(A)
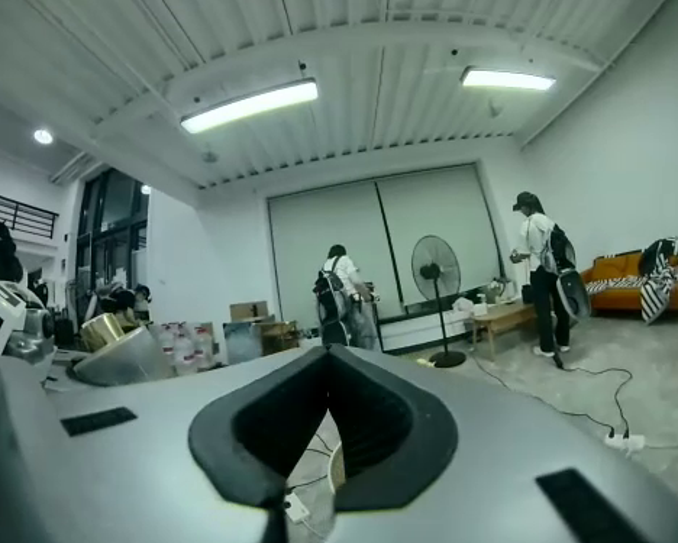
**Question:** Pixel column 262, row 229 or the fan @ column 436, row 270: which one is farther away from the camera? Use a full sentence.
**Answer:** Given pixel column 262, row 229 and the fan @ column 436, row 270, the farther one from the lens is pixel column 262, row 229.

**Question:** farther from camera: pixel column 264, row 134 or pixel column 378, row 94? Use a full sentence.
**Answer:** Between pixel column 264, row 134 and pixel column 378, row 94, the object deeper in the scene is pixel column 264, row 134.

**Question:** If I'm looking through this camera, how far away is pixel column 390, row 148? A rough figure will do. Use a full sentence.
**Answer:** Relative to the camera, pixel column 390, row 148 sits at a depth of 9 ft.

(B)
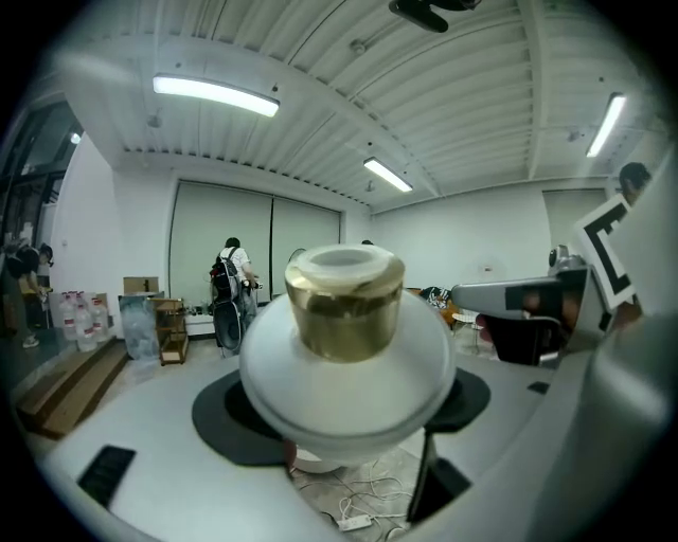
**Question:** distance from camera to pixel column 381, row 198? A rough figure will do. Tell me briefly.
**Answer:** The depth at pixel column 381, row 198 is 12 ft.

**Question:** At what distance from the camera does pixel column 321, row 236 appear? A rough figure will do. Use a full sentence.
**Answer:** The estimated depth of pixel column 321, row 236 from the camera is 11 ft.

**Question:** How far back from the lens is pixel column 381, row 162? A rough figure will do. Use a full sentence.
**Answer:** Pixel column 381, row 162 lies at roughly 6 ft from the camera.

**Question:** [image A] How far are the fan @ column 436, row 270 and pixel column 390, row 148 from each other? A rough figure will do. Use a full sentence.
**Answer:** Measured point to point, the fan @ column 436, row 270 and pixel column 390, row 148 are 6 ft apart.

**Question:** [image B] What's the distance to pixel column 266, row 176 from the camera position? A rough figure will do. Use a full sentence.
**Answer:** The picture puts pixel column 266, row 176 at a depth of 8 ft.

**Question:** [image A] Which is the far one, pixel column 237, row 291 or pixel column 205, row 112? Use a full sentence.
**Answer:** For pixel column 237, row 291 versus pixel column 205, row 112, the deeper object is pixel column 237, row 291.

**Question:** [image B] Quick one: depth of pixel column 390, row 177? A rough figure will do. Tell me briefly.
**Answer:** The depth of pixel column 390, row 177 is 7 ft.

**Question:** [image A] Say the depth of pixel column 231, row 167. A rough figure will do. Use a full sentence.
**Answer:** The distance between the lens and pixel column 231, row 167 is 8 ft.

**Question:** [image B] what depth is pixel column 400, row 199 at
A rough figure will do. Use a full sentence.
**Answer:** The estimated depth of pixel column 400, row 199 from the camera is 12 ft.

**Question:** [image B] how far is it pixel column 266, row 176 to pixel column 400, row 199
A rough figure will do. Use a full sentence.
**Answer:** The estimated distance from pixel column 400, row 199 to pixel column 266, row 176 is 10 ft.

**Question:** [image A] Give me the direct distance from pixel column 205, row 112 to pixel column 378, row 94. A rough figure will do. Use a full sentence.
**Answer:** Measured in 3D, the distance from pixel column 205, row 112 to pixel column 378, row 94 is 5 ft.

